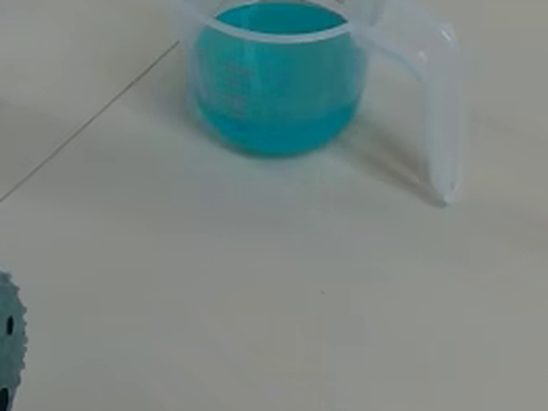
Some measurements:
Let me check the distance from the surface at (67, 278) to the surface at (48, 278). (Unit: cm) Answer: Estimated: 0.8 centimeters.
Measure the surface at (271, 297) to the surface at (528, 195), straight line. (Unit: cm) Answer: I get 12.8 centimeters.
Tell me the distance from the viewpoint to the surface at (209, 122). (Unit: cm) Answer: Depth: 39.9 centimeters.
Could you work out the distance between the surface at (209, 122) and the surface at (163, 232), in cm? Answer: It comes to 6.2 centimeters.
